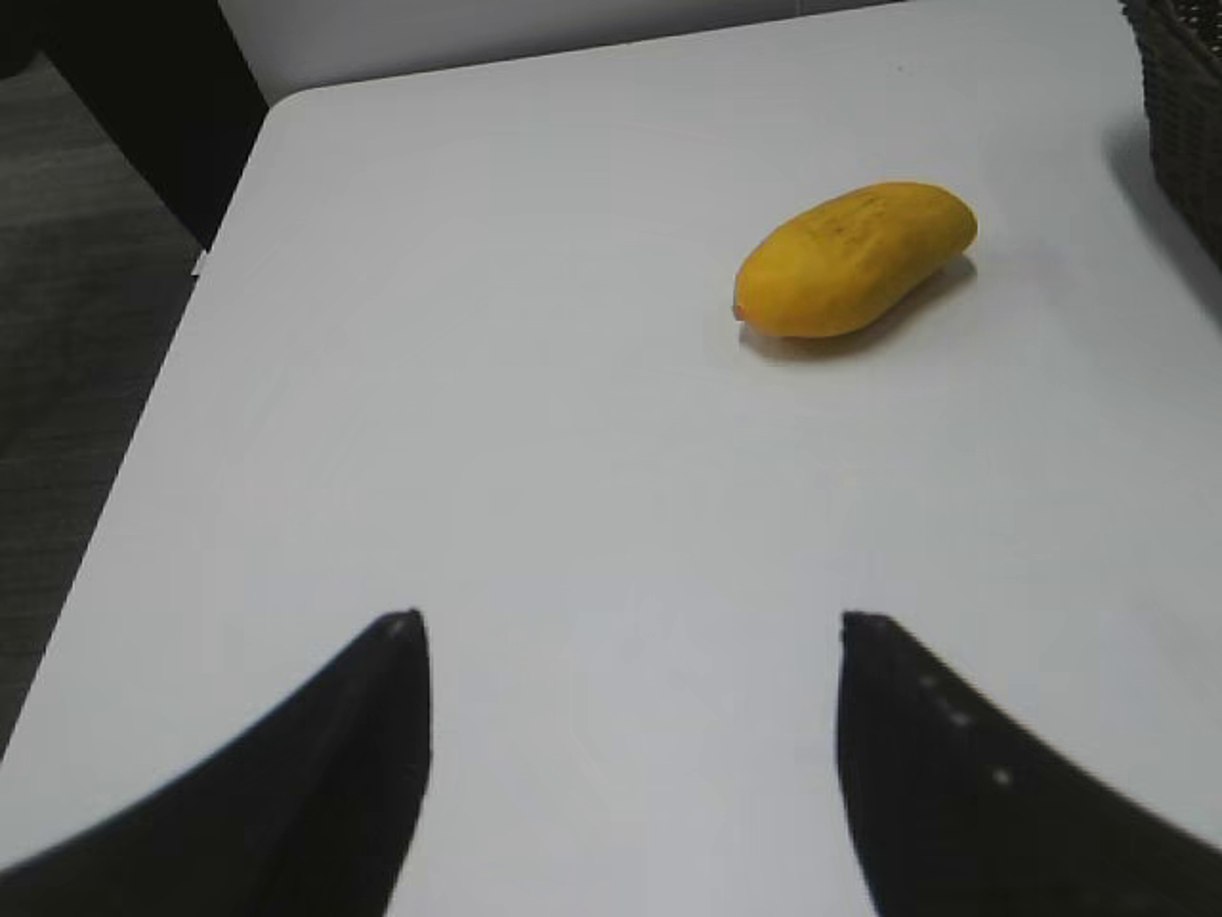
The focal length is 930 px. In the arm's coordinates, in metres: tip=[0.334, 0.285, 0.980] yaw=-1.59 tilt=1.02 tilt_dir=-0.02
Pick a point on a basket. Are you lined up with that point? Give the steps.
Basket: at (1179, 58)
Spot straight below the gripper: below the picture
Error right in the picture ≈ 0.231 m
Error up in the picture ≈ 0.320 m
Picture right, in the arm's axes = (cos(yaw), sin(yaw)) = (cos(-1.59), sin(-1.59)) = (-0.019, -1.000)
Picture up, in the arm's axes = (-sin(yaw), cos(yaw)) = (1.000, -0.019)
Move = error right * picture right + error up * picture up = 0.231 * (-0.019, -1.000) + 0.320 * (1.000, -0.019) = (0.316, -0.237) m
New position = tip + move = (0.334, 0.285) + (0.316, -0.237) = (0.650, 0.048) m
Length of the move = sqrt(0.316^2 + (-0.237)^2) = 0.395 m
Lined up (within 0.02 m)? 0.395 >= 0.02, so no
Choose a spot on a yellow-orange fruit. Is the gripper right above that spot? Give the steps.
Yellow-orange fruit: at (856, 260)
Spot straight below the gripper: below the picture
Error right in the picture ≈ 0.101 m
Error up in the picture ≈ 0.267 m
Picture right, in the arm's axes = (cos(yaw), sin(yaw)) = (cos(-1.59), sin(-1.59)) = (-0.019, -1.000)
Picture up, in the arm's axes = (-sin(yaw), cos(yaw)) = (1.000, -0.019)
Move = error right * picture right + error up * picture up = 0.101 * (-0.019, -1.000) + 0.267 * (1.000, -0.019) = (0.265, -0.106) m
New position = tip + move = (0.334, 0.285) + (0.265, -0.106) = (0.599, 0.179) m
Length of the move = sqrt(0.265^2 + (-0.106)^2) = 0.285 m
Lined up (within 0.02 m)? 0.285 >= 0.02, so no
